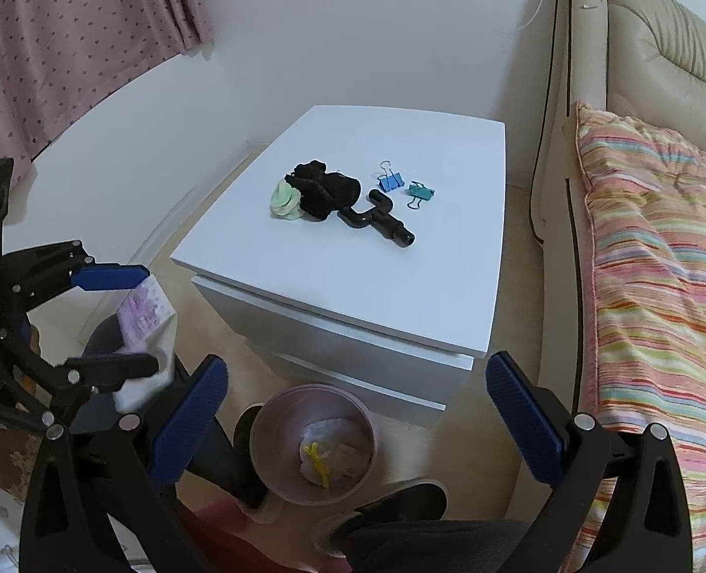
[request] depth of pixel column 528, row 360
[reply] About 25.7 in.
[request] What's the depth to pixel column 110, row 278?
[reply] About 6.5 in.
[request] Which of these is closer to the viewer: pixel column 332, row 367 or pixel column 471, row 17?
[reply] Pixel column 332, row 367.
